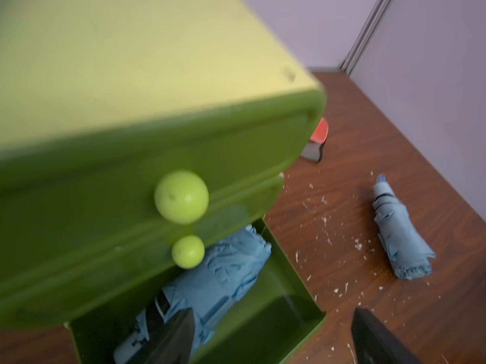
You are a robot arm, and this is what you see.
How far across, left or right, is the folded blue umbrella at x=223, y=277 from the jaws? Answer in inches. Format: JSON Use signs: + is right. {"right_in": -1.7}
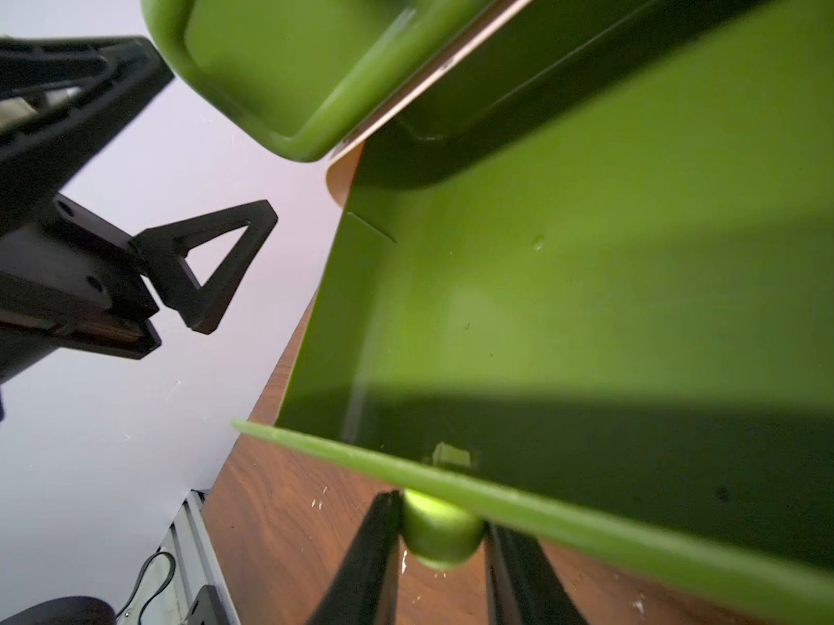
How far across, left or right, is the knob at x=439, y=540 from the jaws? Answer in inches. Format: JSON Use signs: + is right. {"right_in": 0.1}
